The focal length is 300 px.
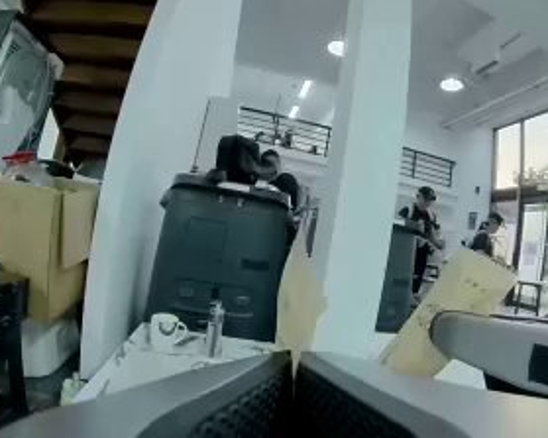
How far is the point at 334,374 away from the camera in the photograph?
0.303 feet

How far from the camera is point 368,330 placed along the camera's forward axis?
3.117 feet

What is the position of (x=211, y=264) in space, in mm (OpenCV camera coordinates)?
(-259, 186, 1201)

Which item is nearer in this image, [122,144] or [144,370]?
[144,370]

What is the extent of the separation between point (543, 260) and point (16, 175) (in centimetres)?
748.3

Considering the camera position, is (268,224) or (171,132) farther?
(171,132)

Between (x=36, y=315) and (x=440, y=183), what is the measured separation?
792.4cm

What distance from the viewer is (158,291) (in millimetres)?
1210

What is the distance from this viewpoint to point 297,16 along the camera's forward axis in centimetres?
539.7

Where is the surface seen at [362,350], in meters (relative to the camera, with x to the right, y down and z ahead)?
(0.299, 0.455, 0.947)

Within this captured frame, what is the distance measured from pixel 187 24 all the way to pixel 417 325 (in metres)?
1.653

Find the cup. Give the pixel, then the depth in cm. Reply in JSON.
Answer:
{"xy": [167, 325], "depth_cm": 79.0}

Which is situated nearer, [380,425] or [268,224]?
[380,425]

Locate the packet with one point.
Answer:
(291, 297)

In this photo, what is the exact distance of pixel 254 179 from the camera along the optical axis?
4.322 feet

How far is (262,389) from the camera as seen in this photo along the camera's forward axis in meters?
0.089

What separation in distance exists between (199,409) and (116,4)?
8.381ft

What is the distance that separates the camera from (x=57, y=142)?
2664 millimetres

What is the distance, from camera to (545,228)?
4.727 meters
